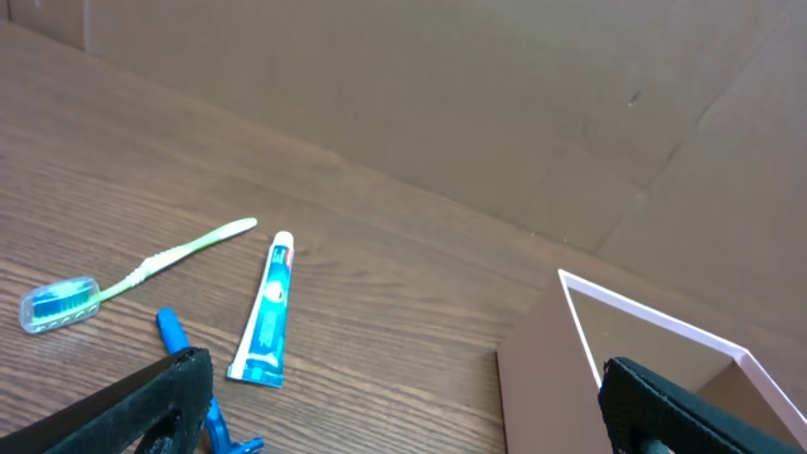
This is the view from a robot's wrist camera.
Operator: What is the distance between the camera and the toothbrush at (59,303)?
Robot: 234 mm
Operator: distance camera the blue razor at (174,339)
Robot: 249 mm
Operator: Does the toothbrush at (59,303) sit on the left-hand side of the gripper in this picture?
Robot: yes
Operator: how far r the fingers from the toothpaste tube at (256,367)
Robot: 196 mm
Operator: Is the blue razor at (174,339) to your left, gripper-wise?
Robot: yes
